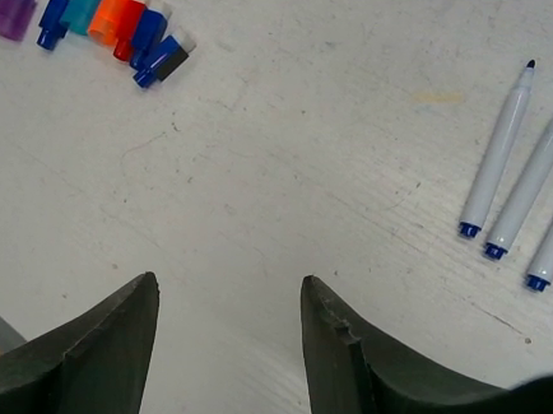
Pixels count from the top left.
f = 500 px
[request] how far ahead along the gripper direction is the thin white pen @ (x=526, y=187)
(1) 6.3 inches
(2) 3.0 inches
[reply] 2
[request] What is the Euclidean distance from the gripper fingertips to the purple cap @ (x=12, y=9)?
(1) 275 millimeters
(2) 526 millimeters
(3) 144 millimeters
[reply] 1
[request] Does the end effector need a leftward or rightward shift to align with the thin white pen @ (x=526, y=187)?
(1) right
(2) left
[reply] 1
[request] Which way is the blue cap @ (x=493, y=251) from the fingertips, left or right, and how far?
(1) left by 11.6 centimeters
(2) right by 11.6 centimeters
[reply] 2
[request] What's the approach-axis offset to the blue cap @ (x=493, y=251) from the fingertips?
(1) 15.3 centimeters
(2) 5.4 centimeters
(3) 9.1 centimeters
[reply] 2
